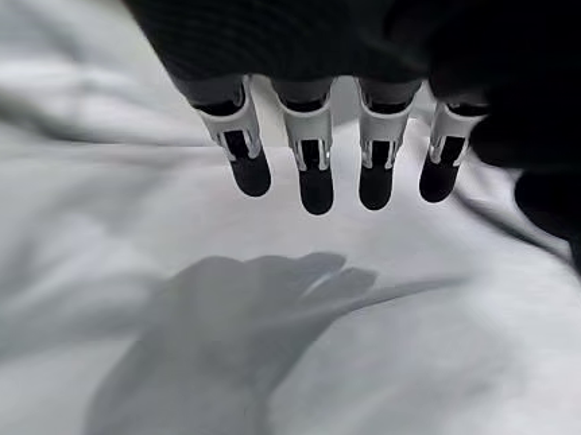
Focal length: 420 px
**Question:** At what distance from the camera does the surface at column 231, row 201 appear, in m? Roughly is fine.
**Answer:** approx. 0.26 m

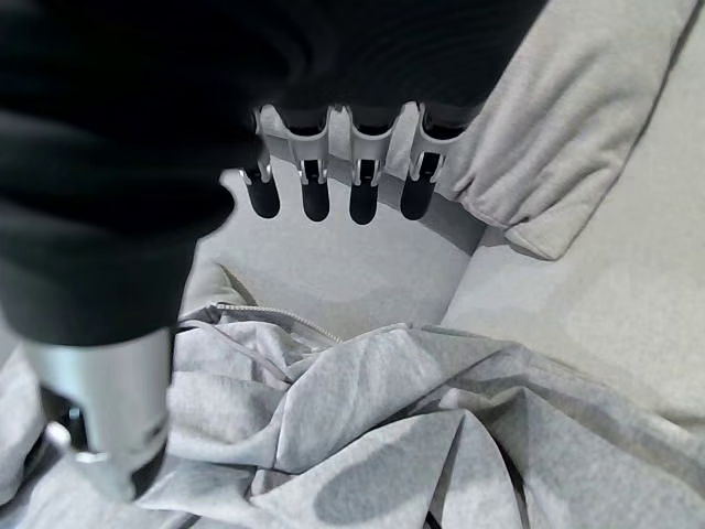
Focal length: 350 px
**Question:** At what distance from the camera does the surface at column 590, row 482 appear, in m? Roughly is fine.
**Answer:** approx. 0.15 m

